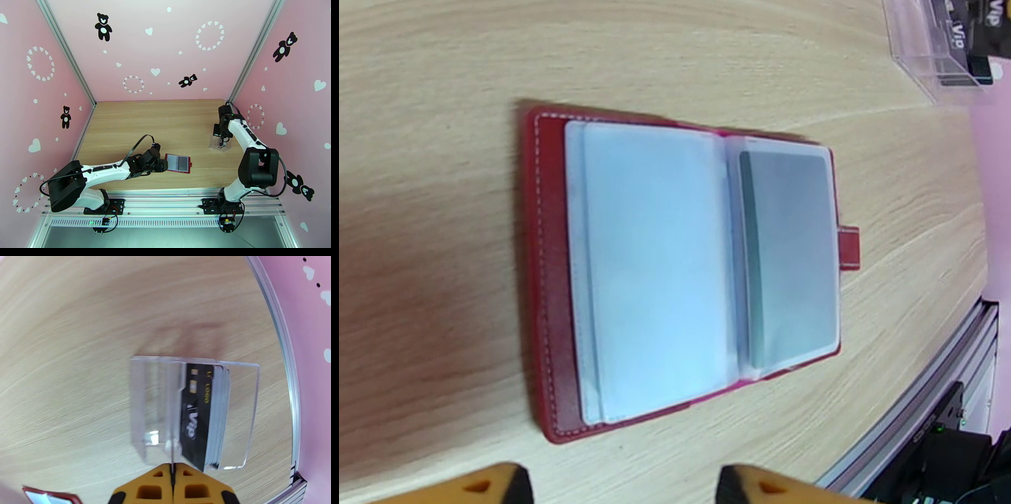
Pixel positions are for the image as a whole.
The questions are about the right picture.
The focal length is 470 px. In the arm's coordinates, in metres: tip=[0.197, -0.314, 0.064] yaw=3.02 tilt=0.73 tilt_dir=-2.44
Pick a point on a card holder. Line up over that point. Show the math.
Card holder: at (678, 265)
Going straight down, the gripper lands at: (527, 414)
Offset right in the image ≈ 0.047 m
Offset up in the image ≈ 0.047 m
Image right, in the arm's axes = (cos(yaw), sin(yaw)) = (cos(3.02), sin(3.02)) = (-0.993, 0.121)
Image up, in the arm's axes = (-sin(yaw), cos(yaw)) = (-0.121, -0.993)
Move = offset right × image right + offset up × image up = 0.047 × (-0.993, 0.121) + 0.047 × (-0.121, -0.993) = (-0.052, -0.041) m
New position = tip + move = (0.197, -0.314) + (-0.052, -0.041) = (0.145, -0.355) m
Distance to move = √((-0.052)² + (-0.041)²) = 0.066 m
Already lined up (within 0.02 m)? 0.066 ≥ 0.02, so no
